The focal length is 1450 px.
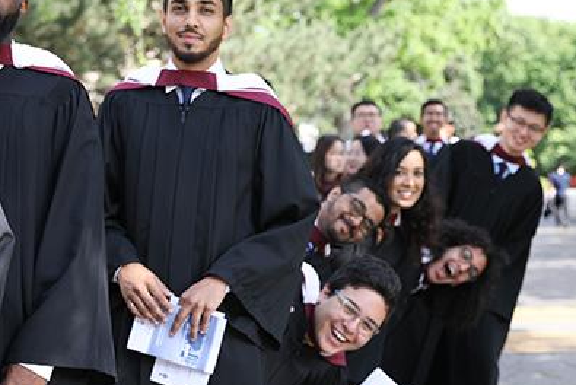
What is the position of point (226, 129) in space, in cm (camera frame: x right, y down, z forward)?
(-20, -21, 475)

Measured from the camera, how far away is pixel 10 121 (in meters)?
4.13

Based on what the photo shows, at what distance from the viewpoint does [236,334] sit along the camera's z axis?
467 centimetres

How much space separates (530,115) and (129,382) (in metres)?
3.56

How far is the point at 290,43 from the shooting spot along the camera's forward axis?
35.9m

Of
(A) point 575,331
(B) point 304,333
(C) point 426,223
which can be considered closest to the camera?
(B) point 304,333

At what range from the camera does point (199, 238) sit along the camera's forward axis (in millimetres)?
4662

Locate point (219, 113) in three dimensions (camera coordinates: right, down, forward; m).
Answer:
(-0.23, -0.26, 4.78)

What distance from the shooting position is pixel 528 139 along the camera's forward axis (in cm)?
761

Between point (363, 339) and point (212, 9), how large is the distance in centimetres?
157

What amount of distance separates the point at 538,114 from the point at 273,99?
294 cm

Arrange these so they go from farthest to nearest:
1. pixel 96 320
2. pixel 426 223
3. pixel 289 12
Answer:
pixel 289 12
pixel 426 223
pixel 96 320

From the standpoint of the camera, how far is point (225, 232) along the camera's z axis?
4688 mm

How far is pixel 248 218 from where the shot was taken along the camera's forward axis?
15.7 ft

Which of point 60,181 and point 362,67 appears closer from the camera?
point 60,181

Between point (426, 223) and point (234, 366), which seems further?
point (426, 223)

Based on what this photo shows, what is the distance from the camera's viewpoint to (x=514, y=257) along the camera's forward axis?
7754 millimetres

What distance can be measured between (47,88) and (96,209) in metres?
0.40

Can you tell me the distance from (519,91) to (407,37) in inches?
1621

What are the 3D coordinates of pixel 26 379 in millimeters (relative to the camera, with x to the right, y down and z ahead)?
(-705, 506, 3902)

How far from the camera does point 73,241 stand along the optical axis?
405cm

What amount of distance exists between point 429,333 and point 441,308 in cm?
15

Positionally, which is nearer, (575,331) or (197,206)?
(197,206)
